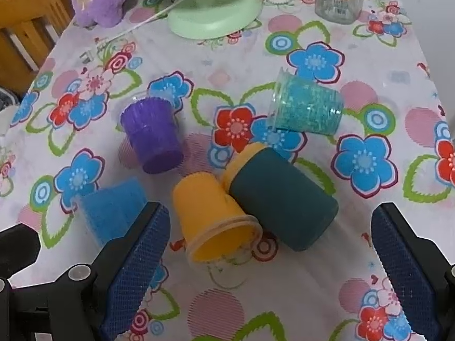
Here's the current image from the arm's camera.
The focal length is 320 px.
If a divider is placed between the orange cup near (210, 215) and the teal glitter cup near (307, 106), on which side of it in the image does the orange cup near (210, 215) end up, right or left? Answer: left
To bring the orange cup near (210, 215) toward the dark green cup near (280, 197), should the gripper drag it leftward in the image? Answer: no
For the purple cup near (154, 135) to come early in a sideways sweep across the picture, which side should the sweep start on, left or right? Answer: left
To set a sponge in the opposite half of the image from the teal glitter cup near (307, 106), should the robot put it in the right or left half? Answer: left
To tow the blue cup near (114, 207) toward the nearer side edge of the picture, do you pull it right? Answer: no
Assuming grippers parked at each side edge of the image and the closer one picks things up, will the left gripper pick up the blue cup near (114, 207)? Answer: yes
